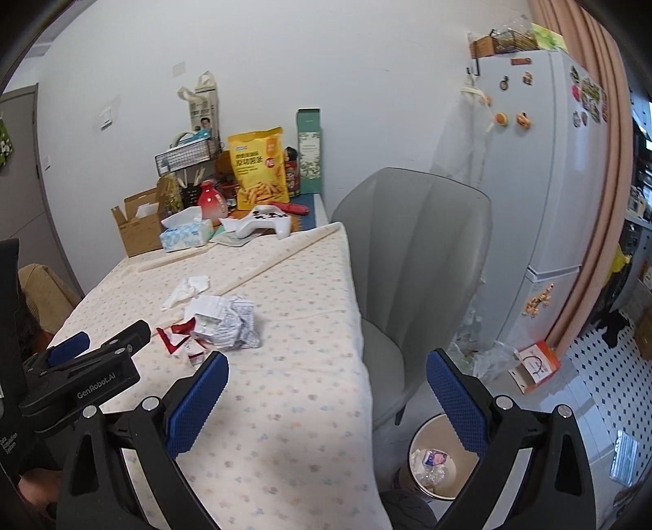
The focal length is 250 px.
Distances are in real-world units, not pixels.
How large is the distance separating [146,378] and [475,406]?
39.4cm

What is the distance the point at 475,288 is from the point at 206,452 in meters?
0.497

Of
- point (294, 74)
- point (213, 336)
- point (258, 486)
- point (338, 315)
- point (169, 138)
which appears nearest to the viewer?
point (258, 486)

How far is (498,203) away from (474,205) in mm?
596

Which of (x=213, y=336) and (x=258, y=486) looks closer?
(x=258, y=486)

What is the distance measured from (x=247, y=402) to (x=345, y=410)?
0.115 m

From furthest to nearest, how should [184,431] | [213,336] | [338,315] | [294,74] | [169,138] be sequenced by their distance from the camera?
[169,138], [294,74], [338,315], [213,336], [184,431]

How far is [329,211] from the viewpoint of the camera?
110.0 centimetres

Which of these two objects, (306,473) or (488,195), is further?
(488,195)

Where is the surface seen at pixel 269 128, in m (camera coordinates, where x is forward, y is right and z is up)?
(0.884, -0.233, 0.626)

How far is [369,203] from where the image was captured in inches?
27.07

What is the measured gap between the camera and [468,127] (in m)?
0.848

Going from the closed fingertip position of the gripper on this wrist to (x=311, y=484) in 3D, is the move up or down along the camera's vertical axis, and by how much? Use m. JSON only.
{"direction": "down", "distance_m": 0.160}

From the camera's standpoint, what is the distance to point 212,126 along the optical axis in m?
0.797

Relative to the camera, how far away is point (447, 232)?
50.4cm

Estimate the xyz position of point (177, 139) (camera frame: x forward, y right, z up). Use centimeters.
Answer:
(79.4, -62.5, 58.9)

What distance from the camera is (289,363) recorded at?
12.27 inches

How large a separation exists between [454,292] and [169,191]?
2.564ft

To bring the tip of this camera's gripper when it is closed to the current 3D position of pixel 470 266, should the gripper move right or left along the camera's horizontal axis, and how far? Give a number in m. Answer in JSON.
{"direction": "right", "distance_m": 0.270}

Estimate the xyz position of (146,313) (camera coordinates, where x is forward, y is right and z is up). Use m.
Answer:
(0.396, -0.351, -0.066)

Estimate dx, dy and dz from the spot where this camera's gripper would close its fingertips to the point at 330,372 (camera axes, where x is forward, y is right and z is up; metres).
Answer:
(0.169, 0.004, -0.079)

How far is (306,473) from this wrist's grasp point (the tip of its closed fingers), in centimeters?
16.7

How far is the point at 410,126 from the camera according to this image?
2.957ft

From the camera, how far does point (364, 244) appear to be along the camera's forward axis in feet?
2.351

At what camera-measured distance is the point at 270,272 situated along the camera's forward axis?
0.496 m

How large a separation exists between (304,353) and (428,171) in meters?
1.051
